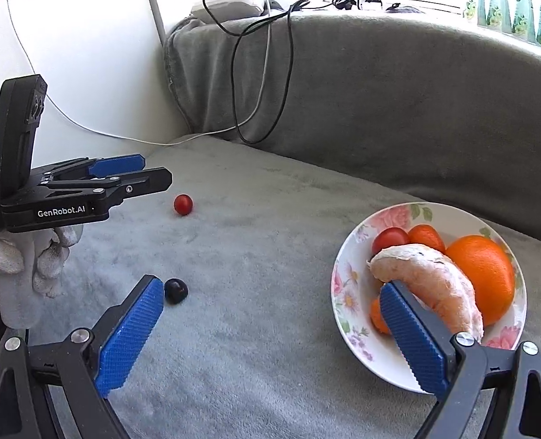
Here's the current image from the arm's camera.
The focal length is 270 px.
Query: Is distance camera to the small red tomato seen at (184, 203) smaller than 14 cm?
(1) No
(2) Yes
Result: 1
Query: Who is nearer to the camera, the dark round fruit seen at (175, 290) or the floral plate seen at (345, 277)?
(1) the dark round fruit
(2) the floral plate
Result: 2
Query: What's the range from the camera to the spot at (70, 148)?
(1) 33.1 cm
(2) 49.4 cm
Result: 1
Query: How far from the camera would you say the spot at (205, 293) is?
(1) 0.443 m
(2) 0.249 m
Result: 2
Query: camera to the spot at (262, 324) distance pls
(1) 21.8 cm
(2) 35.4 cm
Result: 1
